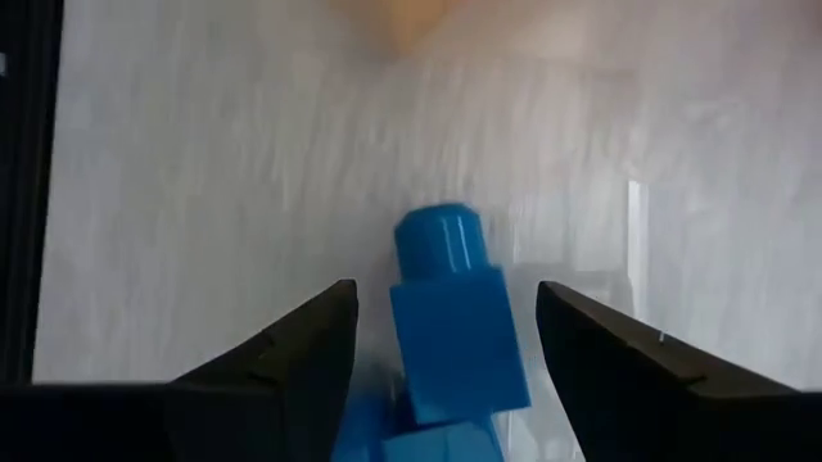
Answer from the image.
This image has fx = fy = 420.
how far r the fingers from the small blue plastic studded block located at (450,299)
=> Around 0.6 cm to the small blue plastic studded block located at (450,299).
